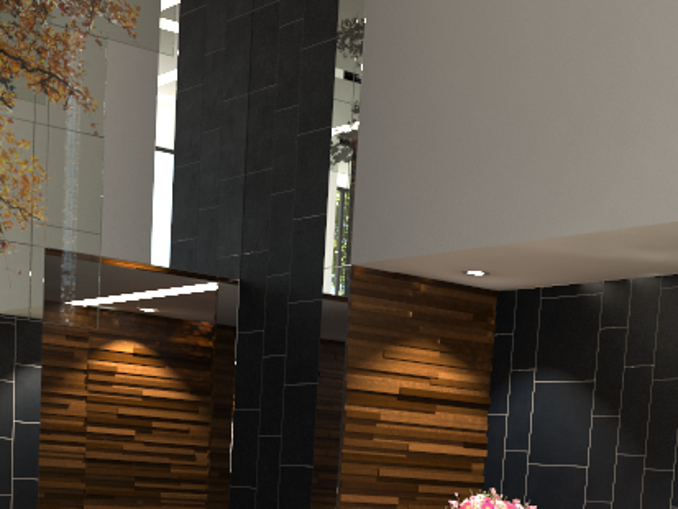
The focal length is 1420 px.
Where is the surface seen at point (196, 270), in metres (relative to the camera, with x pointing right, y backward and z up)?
(-1.02, -10.63, -0.12)

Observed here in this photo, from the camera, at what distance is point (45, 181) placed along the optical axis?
9013mm

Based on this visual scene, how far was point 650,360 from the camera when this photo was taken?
30.1 ft

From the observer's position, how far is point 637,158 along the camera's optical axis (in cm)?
781

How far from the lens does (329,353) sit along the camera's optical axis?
32.2 feet

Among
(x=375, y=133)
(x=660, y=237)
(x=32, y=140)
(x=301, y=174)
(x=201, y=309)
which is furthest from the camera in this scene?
(x=201, y=309)

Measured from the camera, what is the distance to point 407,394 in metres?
9.91

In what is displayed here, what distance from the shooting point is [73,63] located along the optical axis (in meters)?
9.21

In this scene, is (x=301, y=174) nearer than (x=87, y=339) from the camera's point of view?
Yes

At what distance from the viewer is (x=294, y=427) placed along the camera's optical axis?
10.0 metres

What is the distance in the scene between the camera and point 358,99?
9915 millimetres

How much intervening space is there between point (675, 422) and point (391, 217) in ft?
7.26

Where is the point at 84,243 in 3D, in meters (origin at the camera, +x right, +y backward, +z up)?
(-1.55, -9.12, 0.05)

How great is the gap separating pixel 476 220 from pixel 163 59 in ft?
9.67

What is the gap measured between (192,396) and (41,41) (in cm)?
536

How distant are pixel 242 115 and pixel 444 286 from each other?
2.00 m

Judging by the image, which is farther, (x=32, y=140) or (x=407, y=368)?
(x=407, y=368)

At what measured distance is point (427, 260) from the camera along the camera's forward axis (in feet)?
30.6

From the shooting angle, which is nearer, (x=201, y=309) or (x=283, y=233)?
(x=283, y=233)

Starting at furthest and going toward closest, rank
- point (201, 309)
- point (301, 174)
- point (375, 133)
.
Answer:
point (201, 309) > point (301, 174) > point (375, 133)

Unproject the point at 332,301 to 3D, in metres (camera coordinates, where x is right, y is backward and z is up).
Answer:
(-0.04, -9.86, -0.31)

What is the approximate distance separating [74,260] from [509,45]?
2.85m

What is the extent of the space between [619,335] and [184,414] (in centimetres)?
554
